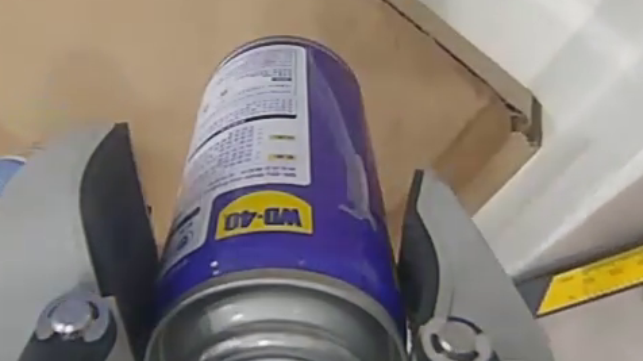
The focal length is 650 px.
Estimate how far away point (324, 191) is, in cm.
11.7
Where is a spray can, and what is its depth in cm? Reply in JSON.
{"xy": [274, 353], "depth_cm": 10.0}
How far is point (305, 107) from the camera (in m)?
0.137
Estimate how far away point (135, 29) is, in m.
0.279
